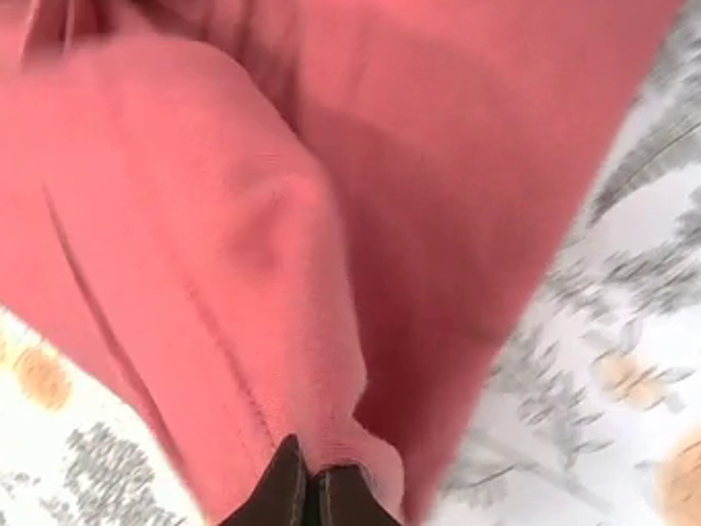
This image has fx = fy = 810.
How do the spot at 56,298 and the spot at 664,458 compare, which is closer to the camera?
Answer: The spot at 664,458.
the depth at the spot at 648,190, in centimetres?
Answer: 19.8cm.
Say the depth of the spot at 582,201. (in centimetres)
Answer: 20.5cm.
